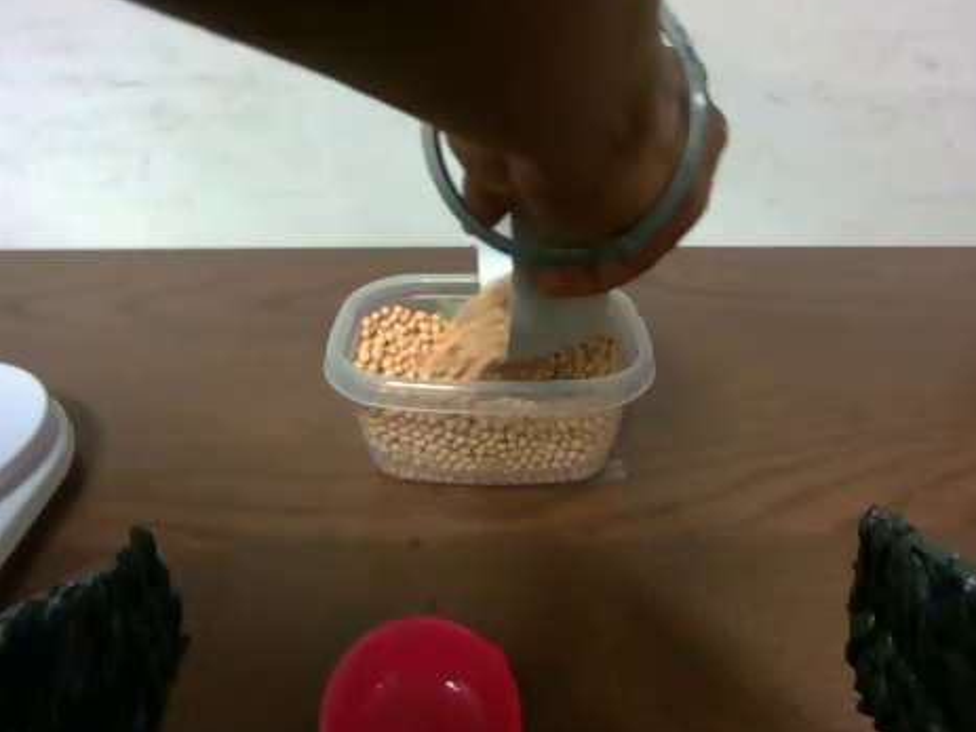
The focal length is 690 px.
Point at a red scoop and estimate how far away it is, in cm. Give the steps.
Pixel: (422, 684)
Endpoints: (332, 678), (511, 678)
Span in the image = 511 - 332 = 179 px
Physical span ≈ 5.9 cm
Distance from the camera = focal length · physical span / span in the image = 690 · 5.9 / 179 = 22.7 cm
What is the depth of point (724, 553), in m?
0.315
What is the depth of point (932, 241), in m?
0.637
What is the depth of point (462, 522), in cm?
32.9
